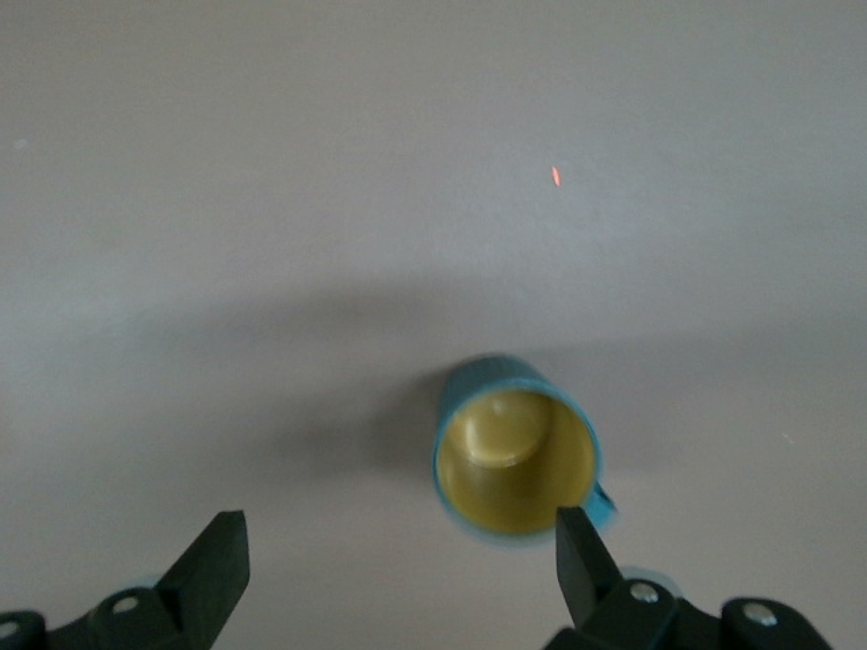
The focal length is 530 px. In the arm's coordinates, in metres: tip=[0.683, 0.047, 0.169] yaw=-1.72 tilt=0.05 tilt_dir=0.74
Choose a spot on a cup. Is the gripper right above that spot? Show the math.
Cup: pixel (516, 447)
Going straight down, the gripper lands at: (428, 396)
Error right in the picture ≈ 0.057 m
Error up in the picture ≈ -0.033 m
Picture right, in the arm's axes = (cos(yaw), sin(yaw)) = (cos(-1.72), sin(-1.72)) = (-0.149, -0.989)
Picture up, in the arm's axes = (-sin(yaw), cos(yaw)) = (0.989, -0.149)
Move = error right × picture right + error up × picture up = 0.057 × (-0.149, -0.989) + (-0.033) × (0.989, -0.149) = (-0.041, -0.051) m
New position = tip + move = (0.683, 0.047) + (-0.041, -0.051) = (0.642, -0.004) m
Distance to move = √((-0.041)² + (-0.051)²) = 0.065 m
Lined up (within 0.02 m)? 0.065 ≥ 0.02, so no
